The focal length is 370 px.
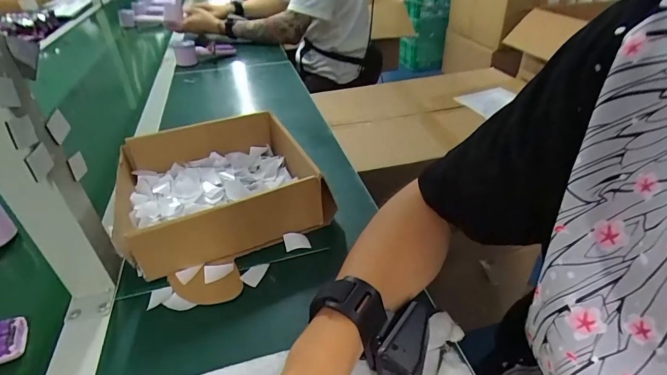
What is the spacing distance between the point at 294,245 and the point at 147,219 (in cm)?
17.0

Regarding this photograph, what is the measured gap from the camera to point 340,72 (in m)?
1.276

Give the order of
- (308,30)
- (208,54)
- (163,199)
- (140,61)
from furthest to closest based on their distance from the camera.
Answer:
(140,61), (308,30), (208,54), (163,199)

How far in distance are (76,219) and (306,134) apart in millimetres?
396

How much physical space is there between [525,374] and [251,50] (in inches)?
40.76

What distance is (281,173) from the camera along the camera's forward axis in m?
0.508

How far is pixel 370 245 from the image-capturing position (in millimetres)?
358

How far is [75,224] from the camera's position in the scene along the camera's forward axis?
334mm

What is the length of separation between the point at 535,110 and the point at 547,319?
142 mm

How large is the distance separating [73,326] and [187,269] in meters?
0.108

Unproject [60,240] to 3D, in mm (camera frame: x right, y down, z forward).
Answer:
(-248, 48, 337)

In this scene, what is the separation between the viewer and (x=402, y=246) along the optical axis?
35.9 cm

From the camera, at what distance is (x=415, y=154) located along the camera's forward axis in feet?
2.841

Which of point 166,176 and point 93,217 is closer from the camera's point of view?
point 93,217

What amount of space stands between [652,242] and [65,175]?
428 millimetres

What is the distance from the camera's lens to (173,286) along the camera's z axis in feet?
1.239

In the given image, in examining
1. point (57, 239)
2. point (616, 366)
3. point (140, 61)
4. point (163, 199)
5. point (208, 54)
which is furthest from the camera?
point (140, 61)

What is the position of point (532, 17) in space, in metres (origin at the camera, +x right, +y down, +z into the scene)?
(0.931, -0.795, 1.739)

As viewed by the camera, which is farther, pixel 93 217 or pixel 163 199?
pixel 163 199

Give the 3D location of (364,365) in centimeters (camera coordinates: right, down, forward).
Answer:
(2.5, 14.4, 29.9)

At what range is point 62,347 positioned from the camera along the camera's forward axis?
0.328m

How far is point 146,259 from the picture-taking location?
14.36 inches

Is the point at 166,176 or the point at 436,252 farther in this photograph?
the point at 166,176
